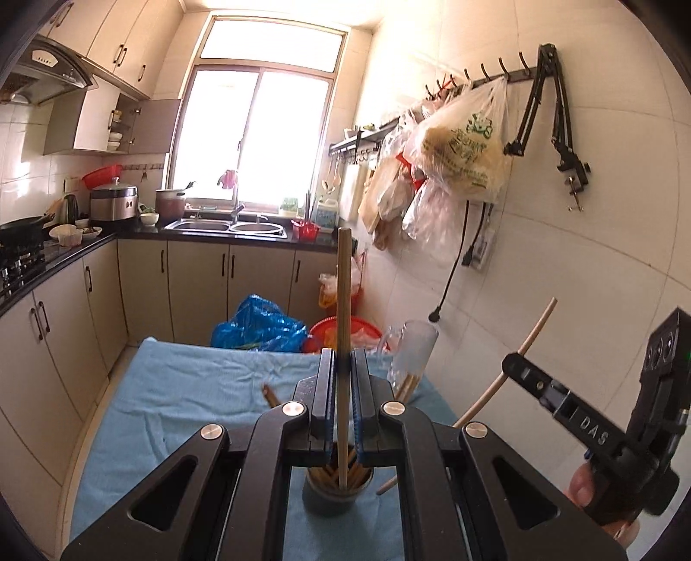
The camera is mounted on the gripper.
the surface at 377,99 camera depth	4.4ft
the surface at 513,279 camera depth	1.8ft
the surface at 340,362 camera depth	0.4ft
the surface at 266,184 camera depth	5.9ft
